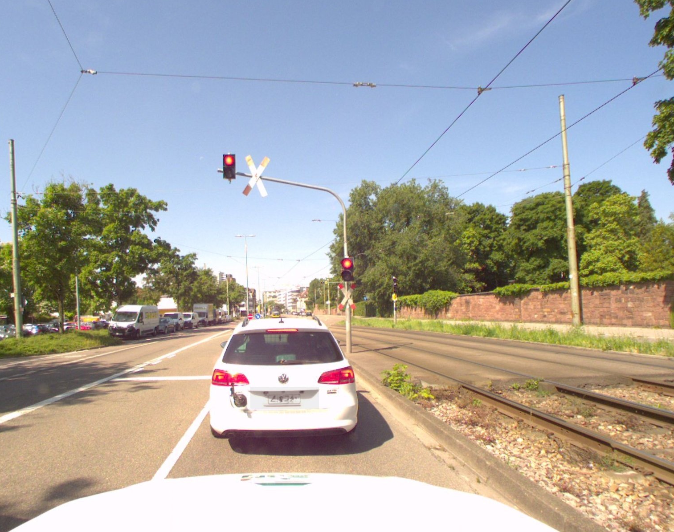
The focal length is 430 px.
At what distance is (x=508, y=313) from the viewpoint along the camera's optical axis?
29181 mm

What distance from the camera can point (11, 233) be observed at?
21.5m

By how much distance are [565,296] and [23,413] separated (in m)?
24.1

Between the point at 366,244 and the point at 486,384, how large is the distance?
4956 centimetres

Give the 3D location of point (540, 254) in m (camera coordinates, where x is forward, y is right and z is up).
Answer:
(84.22, 35.08, 1.56)

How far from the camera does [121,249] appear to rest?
118 feet

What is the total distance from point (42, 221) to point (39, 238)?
1.22m

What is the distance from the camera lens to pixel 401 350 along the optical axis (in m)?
14.2

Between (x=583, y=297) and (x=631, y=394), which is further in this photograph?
(x=583, y=297)

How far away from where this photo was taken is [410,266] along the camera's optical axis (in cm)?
5212

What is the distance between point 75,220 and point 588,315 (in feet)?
92.9

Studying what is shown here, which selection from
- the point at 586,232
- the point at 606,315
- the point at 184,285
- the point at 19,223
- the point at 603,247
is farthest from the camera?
the point at 586,232

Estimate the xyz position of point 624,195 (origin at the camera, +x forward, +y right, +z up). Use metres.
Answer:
(76.57, 43.45, 10.26)

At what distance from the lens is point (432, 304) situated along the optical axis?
40.5 m

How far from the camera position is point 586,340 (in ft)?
44.8

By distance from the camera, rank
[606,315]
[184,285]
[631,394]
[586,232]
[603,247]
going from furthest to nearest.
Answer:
[586,232]
[603,247]
[184,285]
[606,315]
[631,394]

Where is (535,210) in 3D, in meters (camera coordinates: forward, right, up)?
(84.02, 33.83, 9.14)

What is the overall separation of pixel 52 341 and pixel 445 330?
19.9m

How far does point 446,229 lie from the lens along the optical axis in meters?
55.9

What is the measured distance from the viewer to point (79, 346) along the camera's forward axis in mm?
20615

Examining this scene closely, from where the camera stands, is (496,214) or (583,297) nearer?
(583,297)

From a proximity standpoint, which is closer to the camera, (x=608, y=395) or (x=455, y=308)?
(x=608, y=395)

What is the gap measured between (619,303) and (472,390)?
52.2 feet
